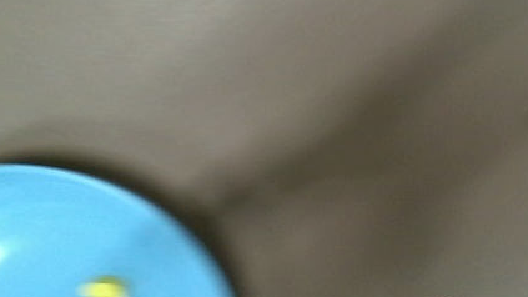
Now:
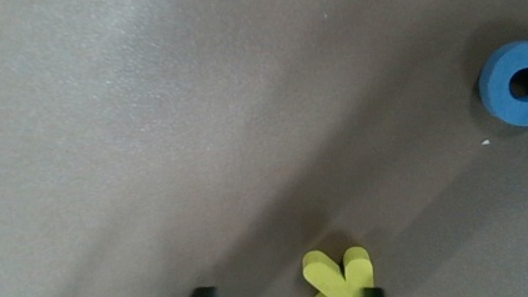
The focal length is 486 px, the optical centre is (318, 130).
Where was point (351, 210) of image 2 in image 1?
out of view
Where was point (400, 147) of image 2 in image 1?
out of view
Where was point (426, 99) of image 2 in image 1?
out of view
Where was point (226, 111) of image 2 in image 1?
out of view
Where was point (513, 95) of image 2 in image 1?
out of view
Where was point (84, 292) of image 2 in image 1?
out of view
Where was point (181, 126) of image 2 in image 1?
out of view
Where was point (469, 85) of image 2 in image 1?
out of view
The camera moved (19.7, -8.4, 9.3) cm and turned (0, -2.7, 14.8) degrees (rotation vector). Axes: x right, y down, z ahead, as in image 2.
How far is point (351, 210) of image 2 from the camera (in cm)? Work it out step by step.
Same point in image 1: out of view, so can't triangulate
Depth ≈ 15.5 cm
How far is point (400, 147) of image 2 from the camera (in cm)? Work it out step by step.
Same point in image 1: out of view, so can't triangulate
Depth ≈ 15.1 cm
